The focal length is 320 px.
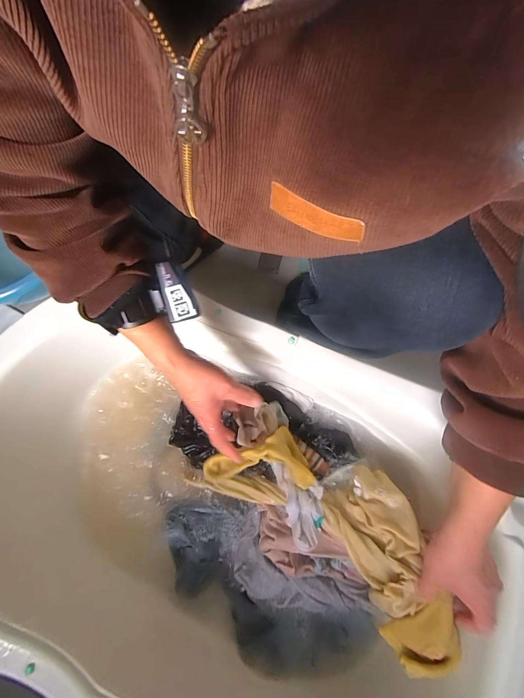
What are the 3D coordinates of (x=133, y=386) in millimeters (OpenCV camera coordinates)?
(-241, 71, 592)

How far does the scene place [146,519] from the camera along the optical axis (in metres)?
0.549

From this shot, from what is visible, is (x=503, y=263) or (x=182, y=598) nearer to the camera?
(x=503, y=263)

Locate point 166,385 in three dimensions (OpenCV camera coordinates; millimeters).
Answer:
(-181, 69, 599)

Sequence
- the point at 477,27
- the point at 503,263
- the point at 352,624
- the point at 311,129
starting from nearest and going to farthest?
the point at 477,27, the point at 311,129, the point at 503,263, the point at 352,624

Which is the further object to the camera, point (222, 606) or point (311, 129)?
point (222, 606)

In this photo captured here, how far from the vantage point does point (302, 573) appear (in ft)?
1.600

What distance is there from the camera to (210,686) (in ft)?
1.770

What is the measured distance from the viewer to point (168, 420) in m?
0.592

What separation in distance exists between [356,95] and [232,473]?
0.488 m

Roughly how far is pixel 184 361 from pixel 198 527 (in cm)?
33.2

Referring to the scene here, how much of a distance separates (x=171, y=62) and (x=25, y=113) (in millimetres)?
149

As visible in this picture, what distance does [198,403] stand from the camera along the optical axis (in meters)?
0.393

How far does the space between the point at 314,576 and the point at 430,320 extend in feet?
1.528

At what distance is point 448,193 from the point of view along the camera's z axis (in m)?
0.125

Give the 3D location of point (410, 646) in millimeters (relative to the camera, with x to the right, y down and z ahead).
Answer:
(187, 375, 396)

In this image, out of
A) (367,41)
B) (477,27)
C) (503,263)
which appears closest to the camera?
(477,27)

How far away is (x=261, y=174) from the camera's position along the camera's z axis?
7.58 inches

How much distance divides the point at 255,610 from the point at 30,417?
0.489 m

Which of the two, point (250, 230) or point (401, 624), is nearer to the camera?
point (250, 230)

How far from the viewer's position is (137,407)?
1.926 feet

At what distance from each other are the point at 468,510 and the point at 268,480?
11.75 inches

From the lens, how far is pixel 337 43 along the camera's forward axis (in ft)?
0.428
